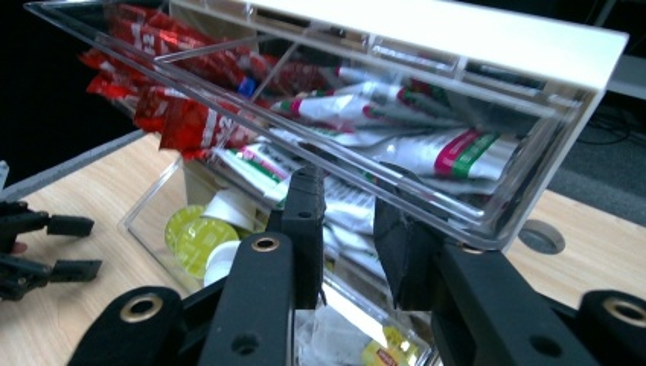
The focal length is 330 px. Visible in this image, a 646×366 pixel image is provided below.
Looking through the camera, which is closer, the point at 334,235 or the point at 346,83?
the point at 334,235

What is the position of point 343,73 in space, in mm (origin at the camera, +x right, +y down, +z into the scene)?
(12, -61, 186)

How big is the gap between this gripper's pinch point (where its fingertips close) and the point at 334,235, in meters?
0.022

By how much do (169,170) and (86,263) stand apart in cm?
13.8

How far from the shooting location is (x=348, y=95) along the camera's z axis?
6.48 inches

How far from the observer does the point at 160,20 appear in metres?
0.219

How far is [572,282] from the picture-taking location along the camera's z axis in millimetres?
328

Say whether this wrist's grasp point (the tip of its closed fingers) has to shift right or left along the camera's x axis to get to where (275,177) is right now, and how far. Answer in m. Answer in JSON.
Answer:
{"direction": "left", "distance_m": 0.031}

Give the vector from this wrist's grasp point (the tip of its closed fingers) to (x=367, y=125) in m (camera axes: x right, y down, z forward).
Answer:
(0.011, -0.031, 0.031)

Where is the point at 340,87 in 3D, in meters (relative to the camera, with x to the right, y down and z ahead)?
(0.010, -0.053, 0.185)

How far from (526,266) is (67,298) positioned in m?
0.472

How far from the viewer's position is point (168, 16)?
231 mm

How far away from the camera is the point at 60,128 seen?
1.202 metres

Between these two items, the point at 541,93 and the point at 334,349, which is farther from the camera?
the point at 334,349

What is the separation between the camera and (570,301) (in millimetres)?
315

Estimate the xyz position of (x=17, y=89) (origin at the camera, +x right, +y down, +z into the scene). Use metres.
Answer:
(-0.988, -0.303, 1.066)

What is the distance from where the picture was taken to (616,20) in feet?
4.258

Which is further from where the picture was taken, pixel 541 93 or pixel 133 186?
pixel 133 186

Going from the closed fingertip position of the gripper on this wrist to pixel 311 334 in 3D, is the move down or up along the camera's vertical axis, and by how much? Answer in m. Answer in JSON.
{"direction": "down", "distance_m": 0.096}

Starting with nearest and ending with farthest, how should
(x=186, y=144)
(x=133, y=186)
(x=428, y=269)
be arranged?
1. (x=428, y=269)
2. (x=186, y=144)
3. (x=133, y=186)

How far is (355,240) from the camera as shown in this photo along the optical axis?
0.123m

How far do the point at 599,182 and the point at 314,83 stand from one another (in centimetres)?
160.5

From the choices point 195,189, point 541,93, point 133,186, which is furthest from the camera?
point 133,186

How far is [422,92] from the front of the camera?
15.6 cm

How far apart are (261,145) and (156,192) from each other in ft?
0.560

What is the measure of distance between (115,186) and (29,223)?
0.382 ft

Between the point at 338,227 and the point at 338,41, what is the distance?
9.7cm
